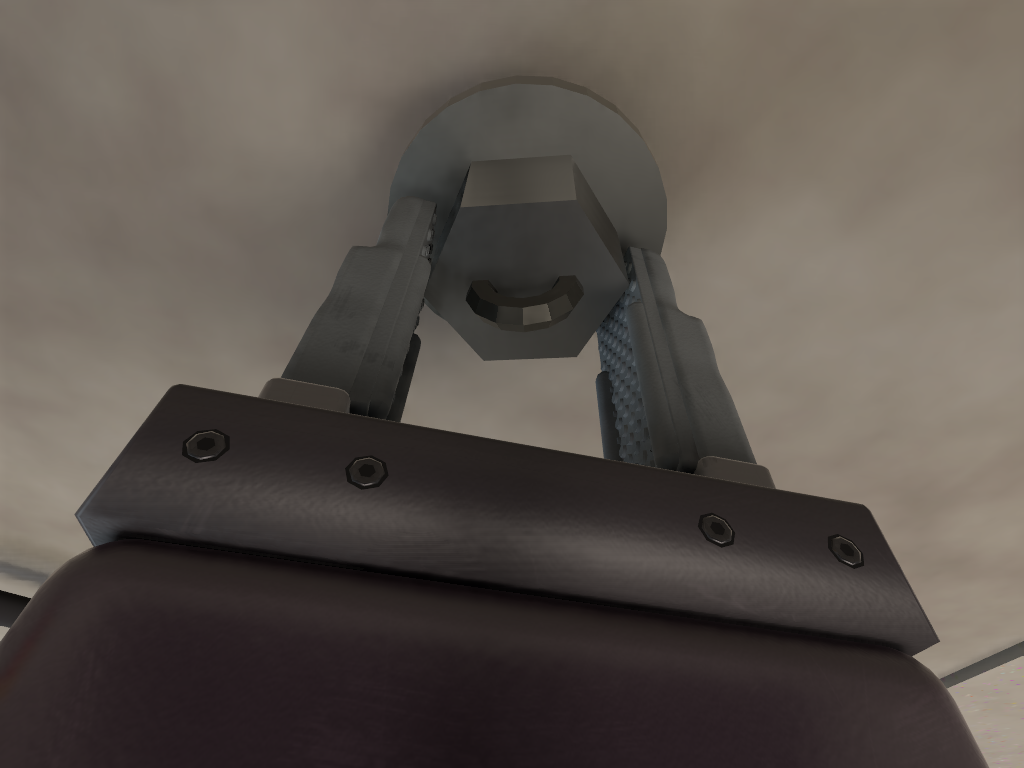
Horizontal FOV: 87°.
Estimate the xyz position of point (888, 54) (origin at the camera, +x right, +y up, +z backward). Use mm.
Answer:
(105, 92, -149)

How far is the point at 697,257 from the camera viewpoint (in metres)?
0.194

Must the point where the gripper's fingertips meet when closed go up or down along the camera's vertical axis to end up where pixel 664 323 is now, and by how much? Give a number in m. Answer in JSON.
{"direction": "down", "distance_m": 0.019}

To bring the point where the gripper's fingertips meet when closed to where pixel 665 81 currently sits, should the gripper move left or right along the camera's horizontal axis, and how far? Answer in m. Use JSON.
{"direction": "right", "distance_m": 0.042}

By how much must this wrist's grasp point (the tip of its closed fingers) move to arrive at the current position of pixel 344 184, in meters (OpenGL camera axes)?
(-0.060, 0.035, -0.031)

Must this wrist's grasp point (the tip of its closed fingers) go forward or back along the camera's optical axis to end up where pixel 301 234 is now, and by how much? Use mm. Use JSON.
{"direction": "forward", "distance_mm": 44}

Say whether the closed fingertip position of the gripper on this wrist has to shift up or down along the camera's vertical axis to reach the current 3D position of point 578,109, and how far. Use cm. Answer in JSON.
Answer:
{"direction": "up", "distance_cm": 3.5}

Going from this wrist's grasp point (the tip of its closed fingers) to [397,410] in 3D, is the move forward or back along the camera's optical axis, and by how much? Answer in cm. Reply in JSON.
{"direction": "back", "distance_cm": 3.6}

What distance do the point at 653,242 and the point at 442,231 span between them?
6.1 cm

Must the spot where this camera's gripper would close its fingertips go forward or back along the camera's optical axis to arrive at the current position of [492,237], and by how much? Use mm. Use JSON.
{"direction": "back", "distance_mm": 25}

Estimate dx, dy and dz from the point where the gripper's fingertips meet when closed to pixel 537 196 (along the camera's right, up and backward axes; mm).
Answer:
(3, 10, 28)

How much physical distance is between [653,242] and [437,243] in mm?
63

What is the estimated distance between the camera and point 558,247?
0.415 ft

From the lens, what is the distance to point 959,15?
0.467ft

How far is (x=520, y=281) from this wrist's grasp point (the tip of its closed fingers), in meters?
0.018

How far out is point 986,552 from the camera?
31.6 cm

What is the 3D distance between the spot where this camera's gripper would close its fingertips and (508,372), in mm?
90

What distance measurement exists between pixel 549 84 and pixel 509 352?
2.64 inches

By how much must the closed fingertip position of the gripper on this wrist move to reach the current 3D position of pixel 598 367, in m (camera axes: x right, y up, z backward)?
(0.034, -0.025, -0.081)

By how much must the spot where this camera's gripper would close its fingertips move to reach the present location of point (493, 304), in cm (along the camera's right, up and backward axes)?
(-0.7, -1.4, 2.5)
